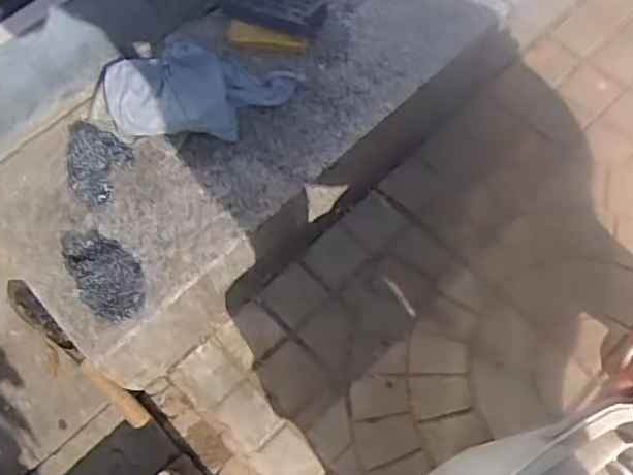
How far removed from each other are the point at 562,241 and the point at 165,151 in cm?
53.5

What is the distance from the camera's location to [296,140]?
815mm

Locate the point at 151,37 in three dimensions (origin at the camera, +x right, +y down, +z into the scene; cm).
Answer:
(-21.7, -26.2, 87.1)

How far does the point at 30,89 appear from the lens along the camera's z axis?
0.814 meters

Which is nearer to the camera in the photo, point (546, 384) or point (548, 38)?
point (546, 384)

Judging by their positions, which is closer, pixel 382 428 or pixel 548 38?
pixel 382 428

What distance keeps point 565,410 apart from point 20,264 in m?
0.673

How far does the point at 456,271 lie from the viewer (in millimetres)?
880

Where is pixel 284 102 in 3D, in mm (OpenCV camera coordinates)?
(-40, -170, 832)

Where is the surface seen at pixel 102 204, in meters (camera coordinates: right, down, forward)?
(-0.253, -0.038, 0.786)

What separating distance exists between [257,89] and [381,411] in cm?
43.3

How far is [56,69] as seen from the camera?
818 mm

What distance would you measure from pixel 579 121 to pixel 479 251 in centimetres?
26.2

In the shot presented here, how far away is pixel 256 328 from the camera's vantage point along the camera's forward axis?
0.874 meters

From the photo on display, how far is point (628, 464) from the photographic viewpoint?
47.7 centimetres

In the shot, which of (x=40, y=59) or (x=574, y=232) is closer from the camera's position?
(x=40, y=59)

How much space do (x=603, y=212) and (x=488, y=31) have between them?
0.293 metres

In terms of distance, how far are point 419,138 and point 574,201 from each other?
23.1 cm

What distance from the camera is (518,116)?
947 mm

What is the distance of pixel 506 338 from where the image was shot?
2.808 ft

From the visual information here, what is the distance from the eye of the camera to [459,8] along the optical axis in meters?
0.888
